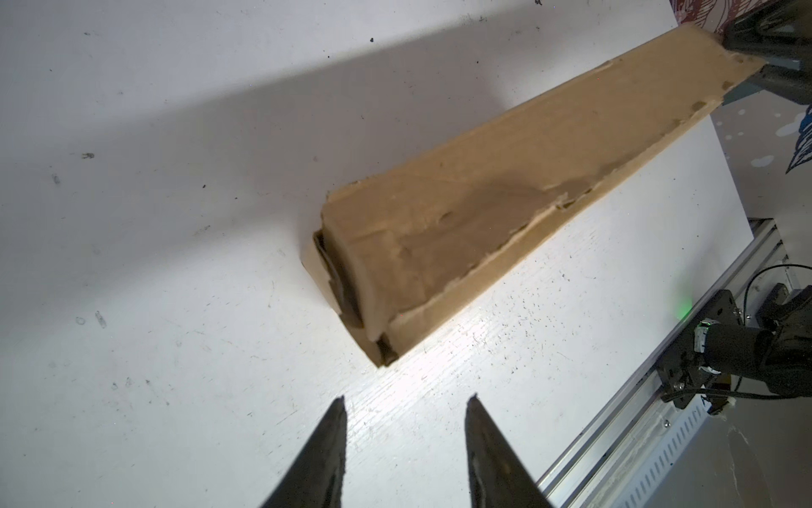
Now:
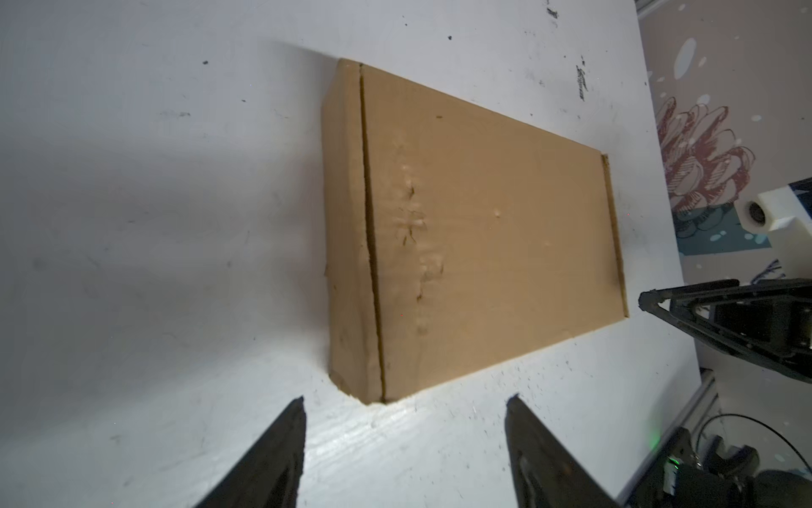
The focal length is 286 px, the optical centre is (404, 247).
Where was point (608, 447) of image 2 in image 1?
[624, 330]
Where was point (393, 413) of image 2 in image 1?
[409, 359]
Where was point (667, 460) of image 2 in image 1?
[699, 324]
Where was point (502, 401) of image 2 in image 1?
[501, 325]
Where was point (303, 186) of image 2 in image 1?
[294, 235]
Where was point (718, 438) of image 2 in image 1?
[779, 286]
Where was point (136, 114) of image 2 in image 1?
[182, 241]
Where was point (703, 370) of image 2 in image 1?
[757, 221]
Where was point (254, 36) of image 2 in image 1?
[223, 146]
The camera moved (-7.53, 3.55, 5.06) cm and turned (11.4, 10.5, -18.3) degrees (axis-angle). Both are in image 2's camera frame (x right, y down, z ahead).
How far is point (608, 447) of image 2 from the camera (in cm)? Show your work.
Same point in image 1: (624, 330)
Lens distortion: small, but non-square pixels can throw off triangulation
Estimated depth ≈ 33.0 cm
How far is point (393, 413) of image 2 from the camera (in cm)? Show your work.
Same point in image 1: (409, 359)
Lens distortion: small, but non-square pixels can throw off triangulation
Estimated depth ≈ 19.2 cm
